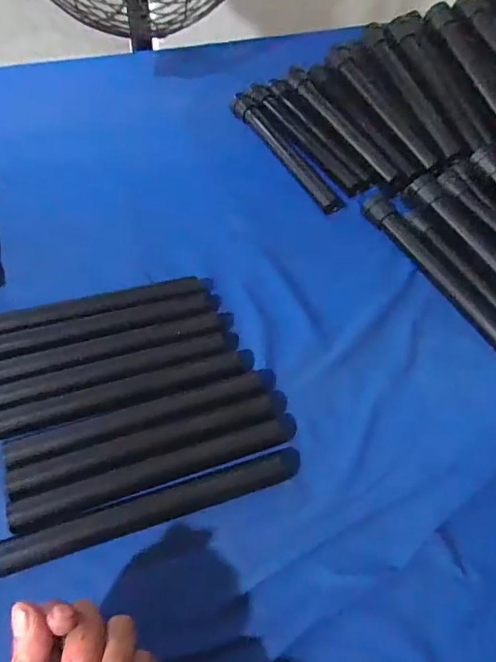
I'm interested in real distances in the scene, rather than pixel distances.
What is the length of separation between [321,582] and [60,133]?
0.674m

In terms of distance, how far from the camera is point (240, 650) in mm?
318

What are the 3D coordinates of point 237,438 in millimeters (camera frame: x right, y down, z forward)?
(-9, 95, 404)

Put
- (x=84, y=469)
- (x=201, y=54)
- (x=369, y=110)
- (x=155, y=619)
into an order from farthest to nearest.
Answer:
(x=201, y=54), (x=369, y=110), (x=84, y=469), (x=155, y=619)

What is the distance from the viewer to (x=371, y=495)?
387 millimetres

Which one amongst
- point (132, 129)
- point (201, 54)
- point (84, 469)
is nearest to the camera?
point (84, 469)

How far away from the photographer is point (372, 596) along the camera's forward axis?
0.345 m

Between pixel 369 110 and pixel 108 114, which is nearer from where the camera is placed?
pixel 369 110

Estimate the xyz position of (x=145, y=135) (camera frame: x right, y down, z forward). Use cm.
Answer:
(-16.0, -30.6, 71.7)

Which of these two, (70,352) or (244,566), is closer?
(244,566)

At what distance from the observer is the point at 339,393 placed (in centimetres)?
44.4

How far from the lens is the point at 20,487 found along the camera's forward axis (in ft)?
1.159

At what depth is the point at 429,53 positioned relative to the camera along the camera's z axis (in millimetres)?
646

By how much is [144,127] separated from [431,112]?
1.392ft

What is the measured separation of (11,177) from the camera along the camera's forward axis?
1.951 feet

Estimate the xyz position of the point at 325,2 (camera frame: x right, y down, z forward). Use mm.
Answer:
(193, -823, 1148)

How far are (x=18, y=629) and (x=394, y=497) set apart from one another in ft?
0.937

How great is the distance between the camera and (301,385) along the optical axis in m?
0.447

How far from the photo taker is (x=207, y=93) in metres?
0.767

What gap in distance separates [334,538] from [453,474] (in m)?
0.127

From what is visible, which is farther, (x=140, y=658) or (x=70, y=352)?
(x=70, y=352)

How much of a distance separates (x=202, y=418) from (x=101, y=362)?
124mm

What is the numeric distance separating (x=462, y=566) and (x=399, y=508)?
2.42 inches
